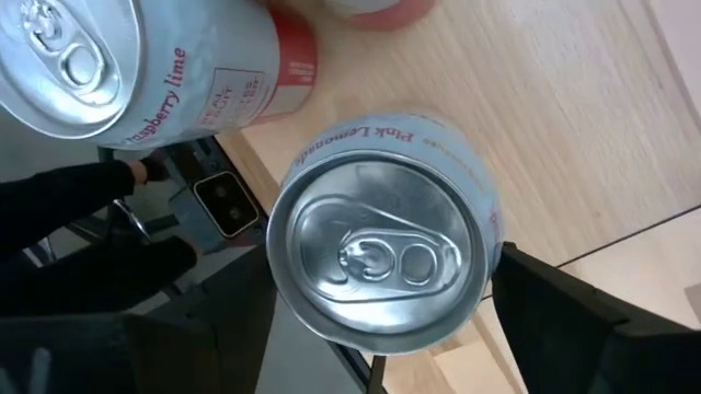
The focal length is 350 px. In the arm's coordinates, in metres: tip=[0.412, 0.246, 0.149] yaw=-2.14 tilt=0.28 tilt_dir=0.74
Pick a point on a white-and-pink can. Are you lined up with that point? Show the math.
White-and-pink can: pixel (378, 257)
Going straight down, the gripper lands at: (387, 258)
Error right in the picture ≈ 0.000 m
Error up in the picture ≈ 0.009 m
Picture right, in the arm's axes = (cos(yaw), sin(yaw)) = (cos(-2.14), sin(-2.14)) = (-0.539, -0.842)
Picture up, in the arm's axes = (-sin(yaw), cos(yaw)) = (0.842, -0.539)
Move = error right × picture right + error up × picture up = 0.000 × (-0.539, -0.842) + 0.009 × (0.842, -0.539) = (0.008, -0.005) m
Target = tip + move = (0.412, 0.246) + (0.008, -0.005) = (0.420, 0.241) m
Length of the move = √(0.008² + (-0.005)²) = 0.009 m
Lined up (within 0.02 m)? 0.009 < 0.02, so yes
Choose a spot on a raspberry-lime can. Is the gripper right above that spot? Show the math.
Raspberry-lime can: pixel (100, 66)
Going straight down, the gripper lands at: (387, 258)
Error right in the picture ≈ -0.070 m
Error up in the picture ≈ 0.056 m
Picture right, in the arm's axes = (cos(yaw), sin(yaw)) = (cos(-2.14), sin(-2.14)) = (-0.539, -0.842)
Picture up, in the arm's axes = (-sin(yaw), cos(yaw)) = (0.842, -0.539)
Move = error right × picture right + error up × picture up = -0.070 × (-0.539, -0.842) + 0.056 × (0.842, -0.539) = (0.085, 0.029) m
Target = tip + move = (0.412, 0.246) + (0.085, 0.029) = (0.497, 0.275) m
Length of the move = √(0.085² + 0.029²) = 0.090 m
Lined up (within 0.02 m)? 0.090 ≥ 0.02, so no
